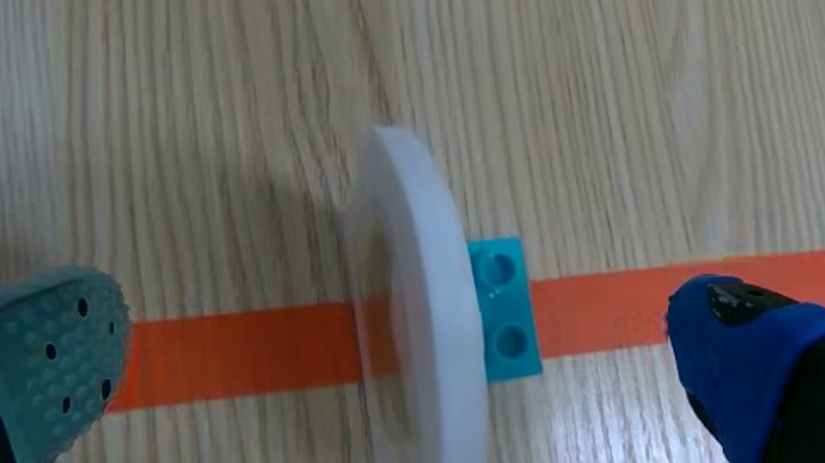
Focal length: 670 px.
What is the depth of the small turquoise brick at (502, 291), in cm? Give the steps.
Real size: about 3.1 cm
Edges: (495, 238), (515, 378)
Size in pixels = sqrt((515 - 495)^2 + (378 - 238)^2) = 141 px
Depth = focal length * real size / size in pixels = 670 * 3.1 / 141 = 14.7 cm
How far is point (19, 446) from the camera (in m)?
0.088
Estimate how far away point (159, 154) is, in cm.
16.1
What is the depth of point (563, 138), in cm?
17.9
